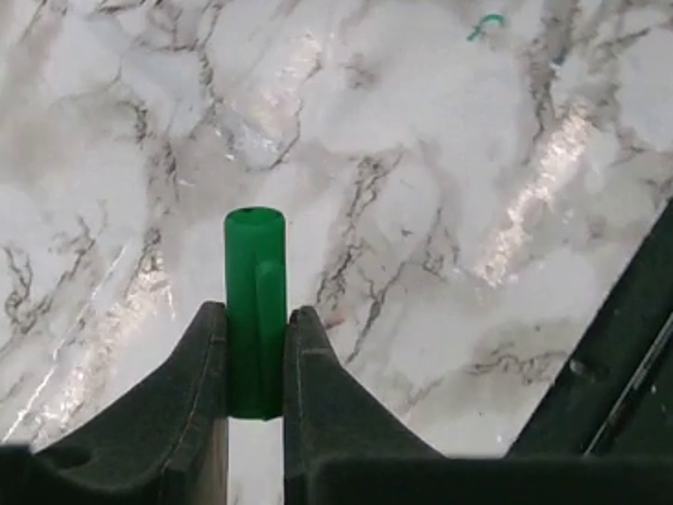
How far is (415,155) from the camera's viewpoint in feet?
1.014

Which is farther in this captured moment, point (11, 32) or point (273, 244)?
point (11, 32)

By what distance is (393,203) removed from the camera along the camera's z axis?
307 millimetres

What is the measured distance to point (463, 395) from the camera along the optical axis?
30.6cm

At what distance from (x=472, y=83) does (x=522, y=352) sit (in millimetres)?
117

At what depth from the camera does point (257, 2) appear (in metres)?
0.305

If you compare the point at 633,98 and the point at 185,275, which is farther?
the point at 633,98

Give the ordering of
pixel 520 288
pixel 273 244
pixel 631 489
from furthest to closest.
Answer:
pixel 520 288 > pixel 273 244 > pixel 631 489

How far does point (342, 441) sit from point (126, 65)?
25.6 cm

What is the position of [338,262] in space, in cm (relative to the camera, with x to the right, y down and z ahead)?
(0.0, 0.4, 30.3)

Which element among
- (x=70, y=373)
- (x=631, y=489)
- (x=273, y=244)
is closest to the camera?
(x=631, y=489)

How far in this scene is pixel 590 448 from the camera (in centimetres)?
31.6

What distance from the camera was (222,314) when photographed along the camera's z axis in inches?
5.17

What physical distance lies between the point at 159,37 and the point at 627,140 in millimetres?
207

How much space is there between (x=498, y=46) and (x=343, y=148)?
82mm

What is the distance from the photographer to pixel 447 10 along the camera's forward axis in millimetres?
314

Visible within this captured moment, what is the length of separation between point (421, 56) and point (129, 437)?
0.262 m

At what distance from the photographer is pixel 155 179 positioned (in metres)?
0.297

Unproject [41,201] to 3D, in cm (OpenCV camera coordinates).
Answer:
(-12.2, -2.1, 29.2)

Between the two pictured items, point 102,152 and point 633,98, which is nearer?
point 102,152

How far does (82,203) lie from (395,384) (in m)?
0.150

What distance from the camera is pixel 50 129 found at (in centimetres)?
29.3

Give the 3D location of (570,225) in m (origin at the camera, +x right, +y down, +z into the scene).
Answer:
(0.100, -0.012, 0.314)
